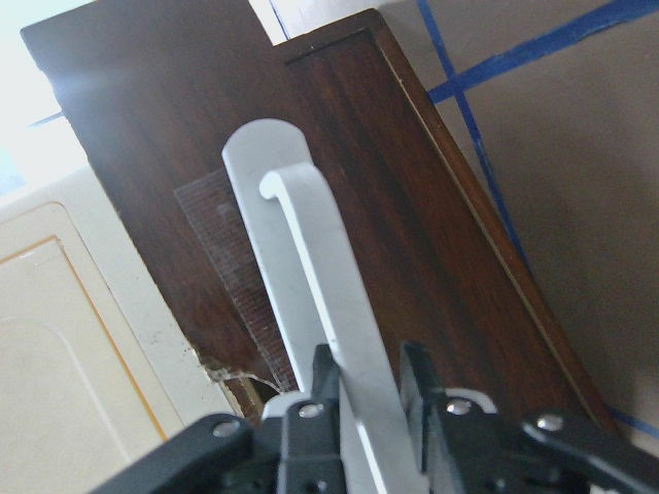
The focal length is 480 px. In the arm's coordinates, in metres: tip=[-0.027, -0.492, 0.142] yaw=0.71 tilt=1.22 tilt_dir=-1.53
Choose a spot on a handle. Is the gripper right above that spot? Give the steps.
Handle: at (310, 268)
Where the gripper would land: right of the picture
Error right in the picture ≈ -0.025 m
Error up in the picture ≈ 0.034 m
Picture right, in the arm's axes = (cos(yaw), sin(yaw)) = (cos(0.71), sin(0.71)) = (0.758, 0.652)
Picture up, in the arm's axes = (-sin(yaw), cos(yaw)) = (-0.652, 0.758)
Move = error right × picture right + error up × picture up = -0.025 × (0.758, 0.652) + 0.034 × (-0.652, 0.758) = (-0.041, 0.009) m
Target = tip + move = (-0.027, -0.492) + (-0.041, 0.009) = (-0.068, -0.483) m
Length of the move = √((-0.041)² + 0.009²) = 0.042 m
Lined up (within 0.02 m)? 0.042 ≥ 0.02, so no
